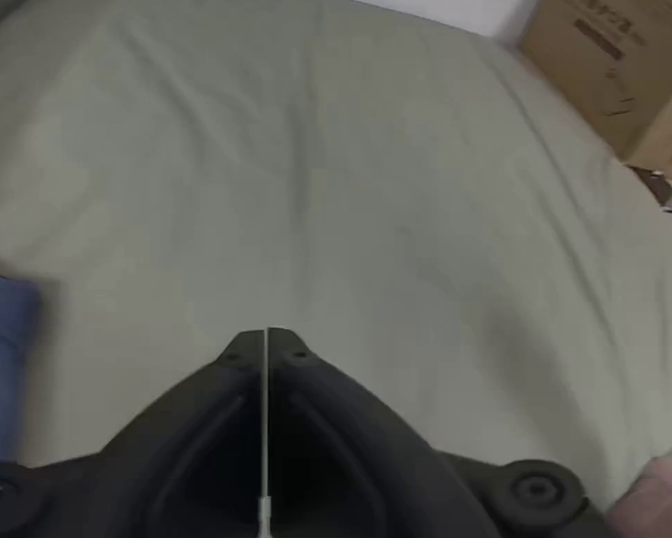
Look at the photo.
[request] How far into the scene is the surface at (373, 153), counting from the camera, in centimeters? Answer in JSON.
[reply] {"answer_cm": 57.2}
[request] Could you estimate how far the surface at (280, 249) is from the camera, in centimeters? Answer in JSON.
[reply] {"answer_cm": 41.9}
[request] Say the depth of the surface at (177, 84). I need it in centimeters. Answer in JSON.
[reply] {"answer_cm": 51.7}
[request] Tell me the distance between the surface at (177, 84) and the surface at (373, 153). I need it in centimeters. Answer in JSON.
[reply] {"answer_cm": 32.2}
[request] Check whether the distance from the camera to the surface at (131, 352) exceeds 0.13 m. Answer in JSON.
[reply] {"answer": true}
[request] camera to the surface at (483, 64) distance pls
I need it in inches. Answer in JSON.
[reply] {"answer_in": 40.8}
